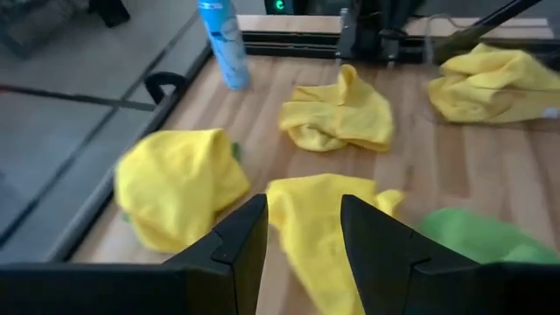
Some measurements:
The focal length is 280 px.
Question: Which half of the picture (right or left) would you mask so that the part of the green towel at (486, 240) stays visible? Return JSON.
Answer: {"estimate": "left"}

Question: Would the green towel at (486, 240) have to move rightward in the picture to reach its centre? Return JSON.
Answer: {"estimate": "no"}

